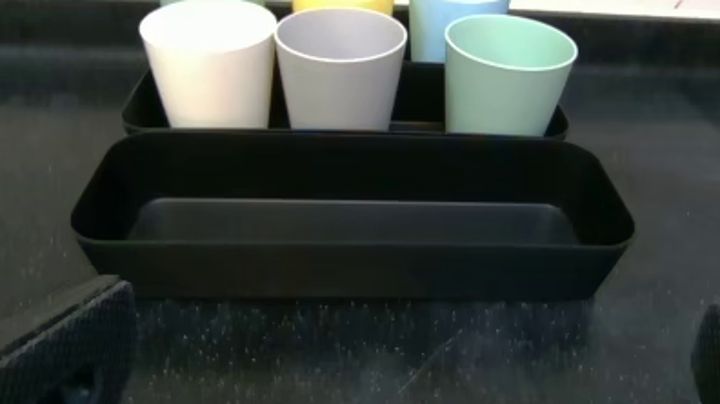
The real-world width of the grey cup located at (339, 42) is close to 6.6 cm.
